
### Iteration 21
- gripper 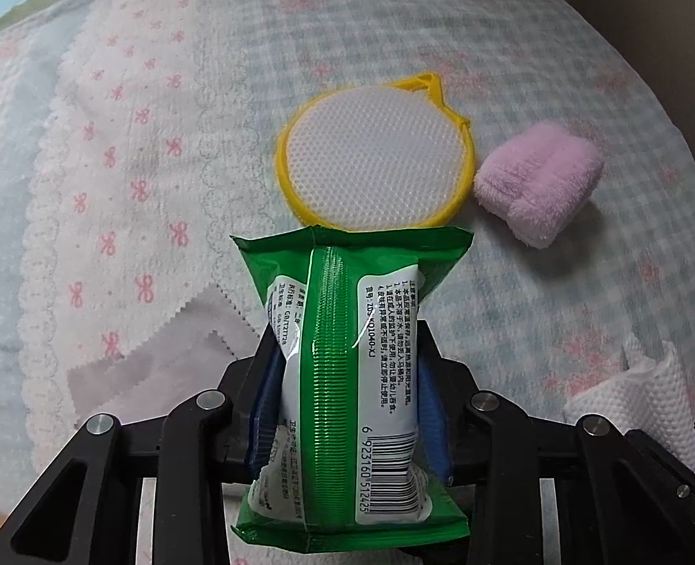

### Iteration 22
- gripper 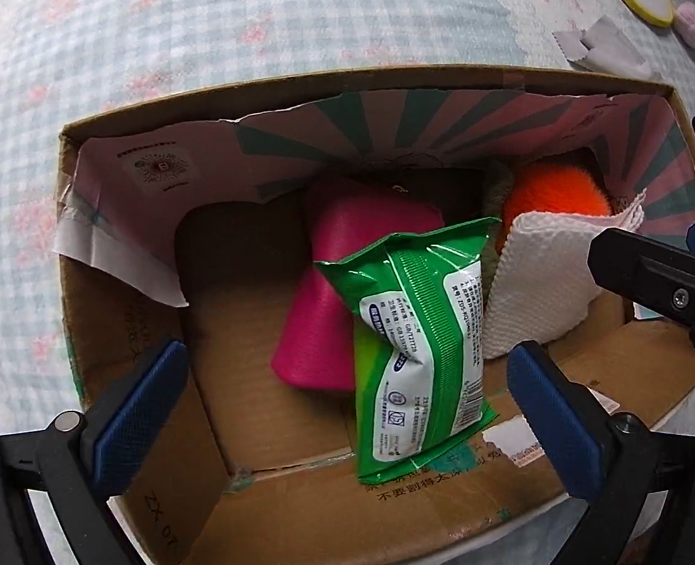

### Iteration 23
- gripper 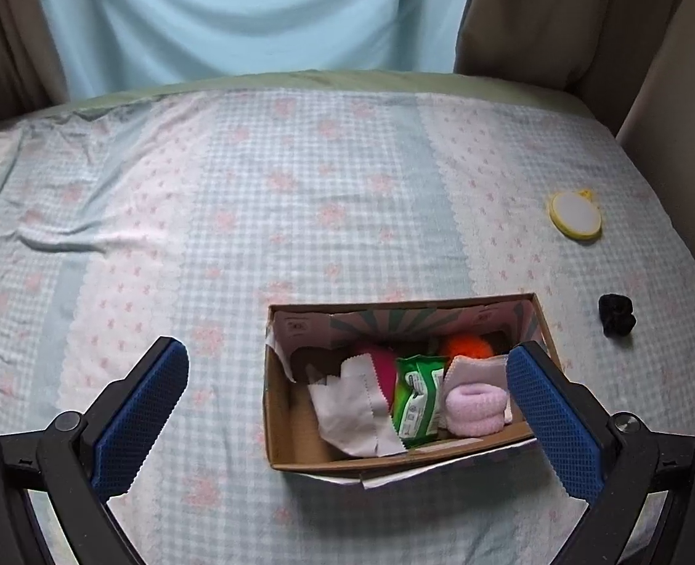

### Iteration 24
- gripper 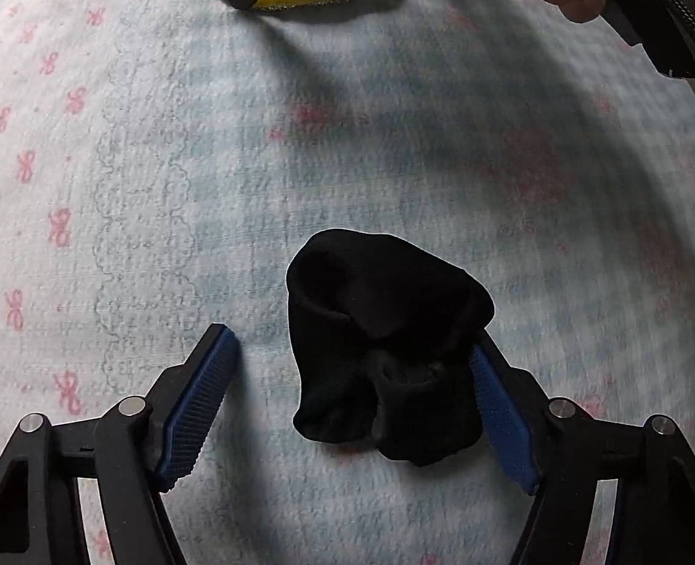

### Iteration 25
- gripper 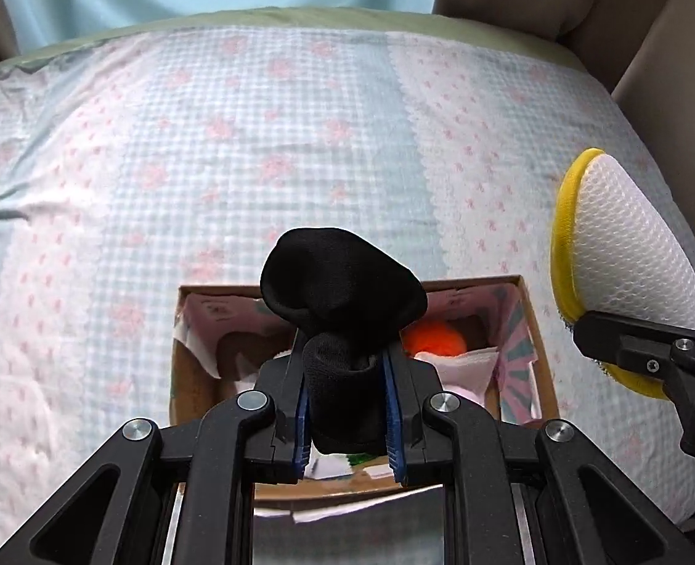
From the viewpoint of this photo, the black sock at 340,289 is 10.0 cm away.
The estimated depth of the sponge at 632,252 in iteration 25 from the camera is 10.9 cm.
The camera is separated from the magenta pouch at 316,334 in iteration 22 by 16.0 cm.
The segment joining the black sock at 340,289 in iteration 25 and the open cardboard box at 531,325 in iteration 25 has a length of 28.9 cm.
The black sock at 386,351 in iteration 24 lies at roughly 9.9 cm from the camera.
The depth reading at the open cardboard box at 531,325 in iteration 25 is 32.7 cm.
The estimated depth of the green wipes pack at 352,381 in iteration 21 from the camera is 9.7 cm.
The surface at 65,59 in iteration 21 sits 23.9 cm from the camera.
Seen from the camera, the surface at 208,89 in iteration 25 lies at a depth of 52.0 cm.
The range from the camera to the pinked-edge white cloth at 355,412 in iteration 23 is 39.9 cm.
